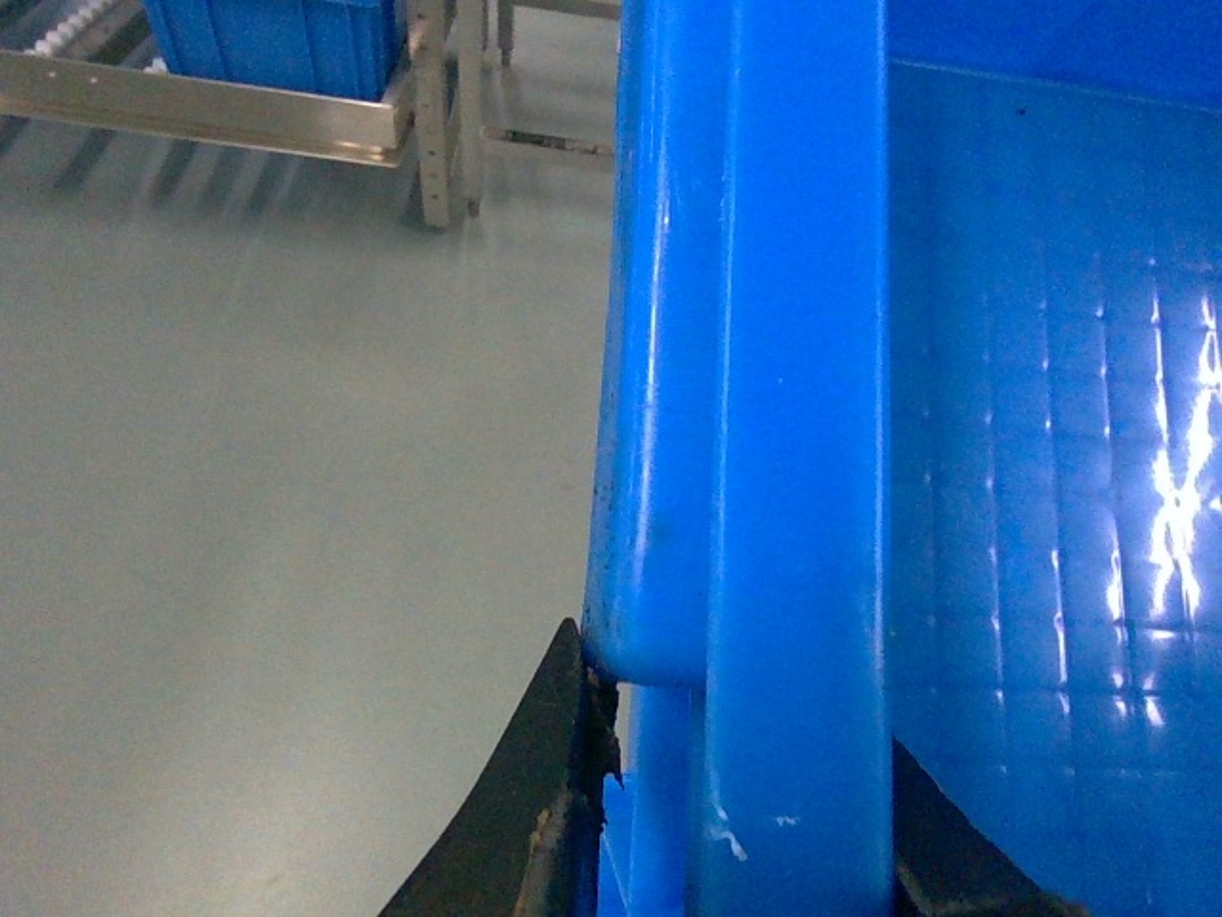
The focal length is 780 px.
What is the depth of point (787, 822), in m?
0.06
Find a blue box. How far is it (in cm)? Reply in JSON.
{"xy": [308, 46], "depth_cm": 105.4}
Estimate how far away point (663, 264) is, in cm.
7.3
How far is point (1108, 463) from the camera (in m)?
0.25
